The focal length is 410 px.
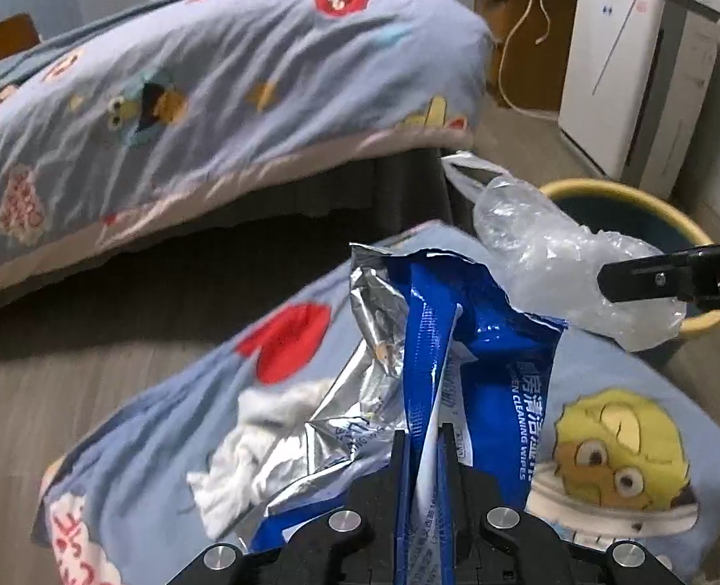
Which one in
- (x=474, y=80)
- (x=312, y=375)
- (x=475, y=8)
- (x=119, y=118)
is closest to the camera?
(x=312, y=375)

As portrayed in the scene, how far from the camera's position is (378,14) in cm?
43.5

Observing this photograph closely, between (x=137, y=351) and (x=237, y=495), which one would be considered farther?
(x=137, y=351)

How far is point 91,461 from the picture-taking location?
273 millimetres

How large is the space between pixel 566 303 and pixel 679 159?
1.051 metres

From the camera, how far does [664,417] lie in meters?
0.251

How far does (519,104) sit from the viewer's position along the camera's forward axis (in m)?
1.348

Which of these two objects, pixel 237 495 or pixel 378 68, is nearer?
pixel 237 495

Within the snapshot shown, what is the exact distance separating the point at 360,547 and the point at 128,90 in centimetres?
67.3

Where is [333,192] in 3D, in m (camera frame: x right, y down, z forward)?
(-0.044, -0.153, 0.613)

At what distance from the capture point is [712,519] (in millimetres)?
182

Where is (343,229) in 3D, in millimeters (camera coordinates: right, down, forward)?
(-36, -133, 851)

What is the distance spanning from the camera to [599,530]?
20.4 cm

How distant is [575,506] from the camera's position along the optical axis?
0.222 metres

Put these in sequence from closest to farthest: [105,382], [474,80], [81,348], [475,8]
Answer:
[474,80] → [105,382] → [81,348] → [475,8]

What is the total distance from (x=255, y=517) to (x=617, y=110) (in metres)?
1.086

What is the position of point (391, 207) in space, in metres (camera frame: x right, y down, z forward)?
(0.045, -0.131, 0.612)

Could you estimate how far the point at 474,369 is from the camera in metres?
0.143

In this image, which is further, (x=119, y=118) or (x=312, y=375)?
(x=119, y=118)

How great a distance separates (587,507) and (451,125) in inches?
15.50

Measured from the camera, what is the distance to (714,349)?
21.29 inches

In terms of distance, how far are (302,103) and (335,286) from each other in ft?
0.858

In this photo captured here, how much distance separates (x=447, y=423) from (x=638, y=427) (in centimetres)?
24.3
